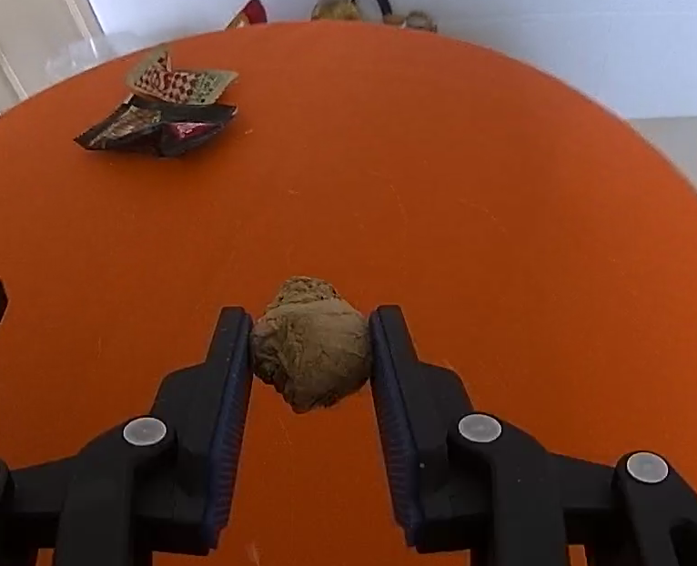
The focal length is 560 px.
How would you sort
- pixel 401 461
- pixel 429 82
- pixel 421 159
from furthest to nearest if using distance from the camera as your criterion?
1. pixel 429 82
2. pixel 421 159
3. pixel 401 461

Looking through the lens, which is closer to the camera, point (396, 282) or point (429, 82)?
point (396, 282)

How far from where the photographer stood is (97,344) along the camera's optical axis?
0.738ft

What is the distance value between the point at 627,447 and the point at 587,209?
4.06 inches

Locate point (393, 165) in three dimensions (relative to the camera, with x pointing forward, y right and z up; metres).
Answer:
(0.256, 0.021, 0.054)

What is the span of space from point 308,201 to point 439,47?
138 mm

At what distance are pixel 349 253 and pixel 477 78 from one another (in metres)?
0.131

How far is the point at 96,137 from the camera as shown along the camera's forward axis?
0.309 m

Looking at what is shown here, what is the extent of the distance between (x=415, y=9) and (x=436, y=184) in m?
0.965

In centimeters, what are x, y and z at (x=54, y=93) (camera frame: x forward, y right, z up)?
(37.3, -22.8, 14.0)

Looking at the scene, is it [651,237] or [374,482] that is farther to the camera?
[651,237]

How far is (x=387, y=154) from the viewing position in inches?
10.30

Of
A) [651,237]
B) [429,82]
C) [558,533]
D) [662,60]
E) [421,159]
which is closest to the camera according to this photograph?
[558,533]

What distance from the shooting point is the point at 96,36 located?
1.135 metres

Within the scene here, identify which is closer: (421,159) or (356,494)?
(356,494)

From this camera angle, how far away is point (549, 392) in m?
0.179

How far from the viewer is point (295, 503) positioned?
0.569 feet

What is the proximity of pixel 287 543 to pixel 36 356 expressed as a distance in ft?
0.471

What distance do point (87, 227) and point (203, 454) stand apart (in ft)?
0.755

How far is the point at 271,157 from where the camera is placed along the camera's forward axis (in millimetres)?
275

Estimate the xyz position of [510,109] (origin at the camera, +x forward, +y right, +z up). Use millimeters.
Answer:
(265, 83, 84)

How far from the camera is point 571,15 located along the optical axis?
40.15 inches

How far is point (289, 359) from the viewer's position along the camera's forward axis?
10.6cm
